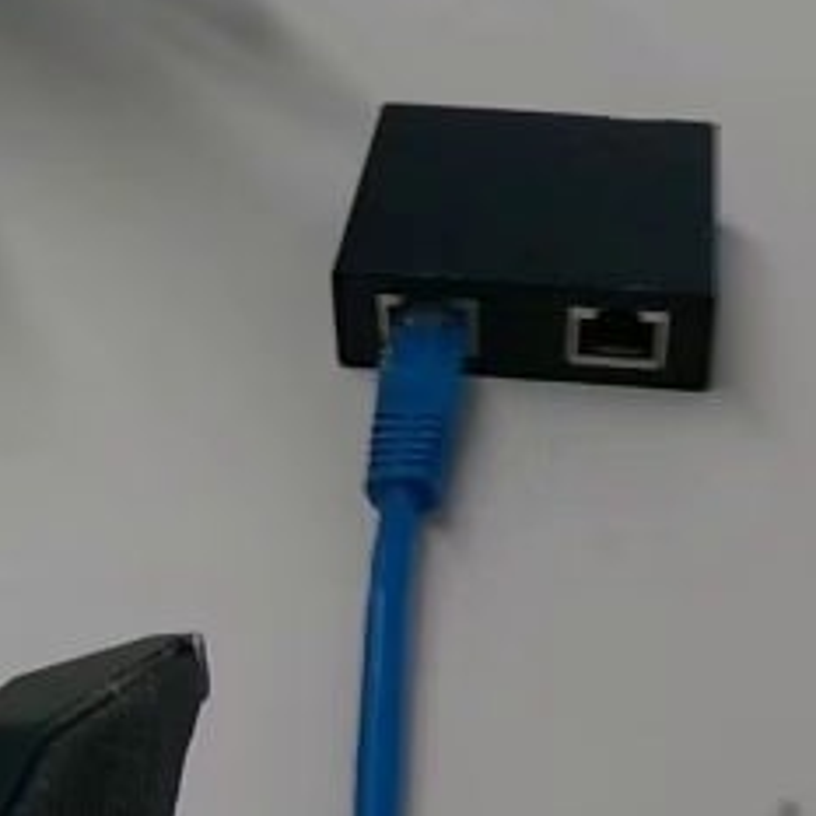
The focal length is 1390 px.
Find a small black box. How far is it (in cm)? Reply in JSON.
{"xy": [565, 232], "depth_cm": 20.1}
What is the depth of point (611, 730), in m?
0.166
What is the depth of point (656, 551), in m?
0.186
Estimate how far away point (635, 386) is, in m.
0.205
